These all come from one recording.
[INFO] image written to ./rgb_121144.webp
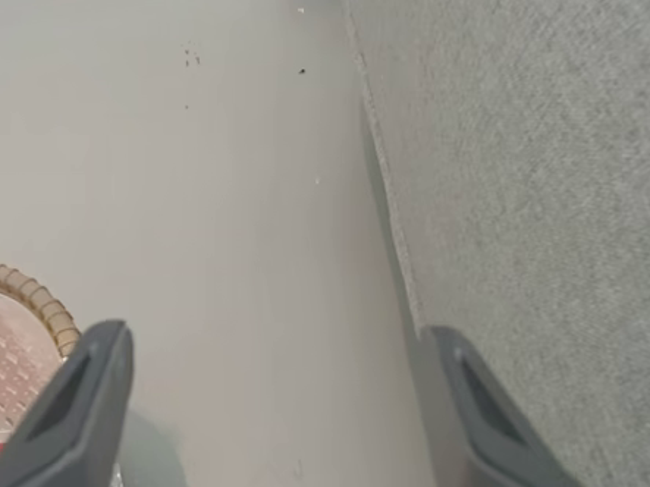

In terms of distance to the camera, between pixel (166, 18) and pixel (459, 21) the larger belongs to pixel (166, 18).
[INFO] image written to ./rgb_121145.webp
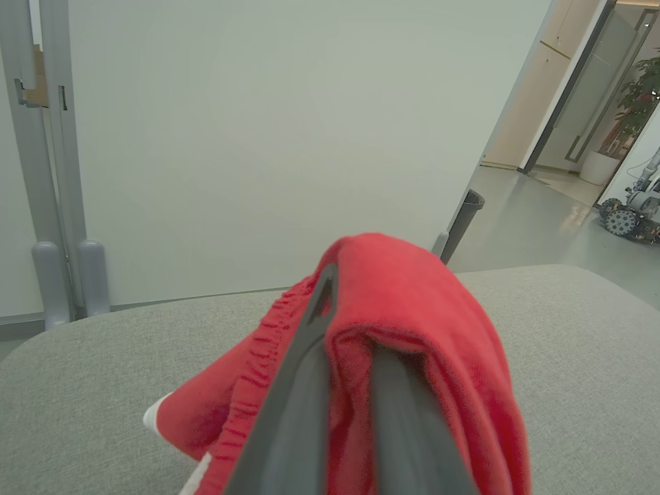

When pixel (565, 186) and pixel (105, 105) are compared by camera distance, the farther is pixel (565, 186).
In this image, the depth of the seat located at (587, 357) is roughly 18.0 inches.
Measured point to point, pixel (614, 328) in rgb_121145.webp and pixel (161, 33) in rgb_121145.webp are 34.2 inches apart.
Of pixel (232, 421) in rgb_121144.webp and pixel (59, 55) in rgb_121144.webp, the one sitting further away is pixel (59, 55) in rgb_121144.webp.
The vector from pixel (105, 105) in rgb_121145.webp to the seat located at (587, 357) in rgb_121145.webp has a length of 31.5 inches.
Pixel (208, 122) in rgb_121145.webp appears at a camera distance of 23.3 inches.
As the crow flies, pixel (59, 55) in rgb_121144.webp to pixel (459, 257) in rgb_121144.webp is 18.1 inches.
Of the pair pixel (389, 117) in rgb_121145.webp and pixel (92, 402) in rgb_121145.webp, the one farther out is pixel (389, 117) in rgb_121145.webp.
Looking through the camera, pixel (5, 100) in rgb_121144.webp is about 21.6 inches away.
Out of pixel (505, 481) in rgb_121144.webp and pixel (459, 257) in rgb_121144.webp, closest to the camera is pixel (505, 481) in rgb_121144.webp.
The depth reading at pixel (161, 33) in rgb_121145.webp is 19.5 inches.
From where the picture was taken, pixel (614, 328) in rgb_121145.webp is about 21.6 inches away.
